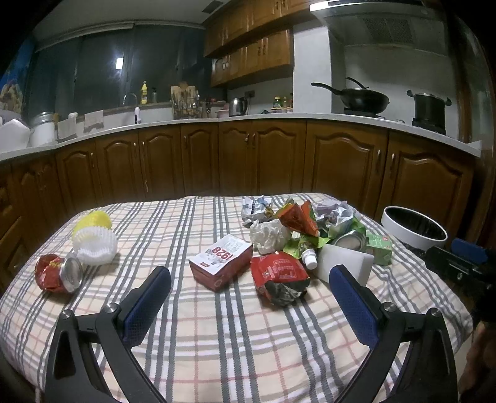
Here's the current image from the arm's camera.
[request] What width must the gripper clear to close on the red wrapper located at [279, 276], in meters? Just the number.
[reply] 0.066
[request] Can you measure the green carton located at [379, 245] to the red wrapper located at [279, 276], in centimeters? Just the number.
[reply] 20.3
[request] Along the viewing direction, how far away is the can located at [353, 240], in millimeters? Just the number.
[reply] 278
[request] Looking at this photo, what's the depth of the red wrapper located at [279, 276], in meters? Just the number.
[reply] 0.222
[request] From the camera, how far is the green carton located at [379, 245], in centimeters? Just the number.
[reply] 28.4
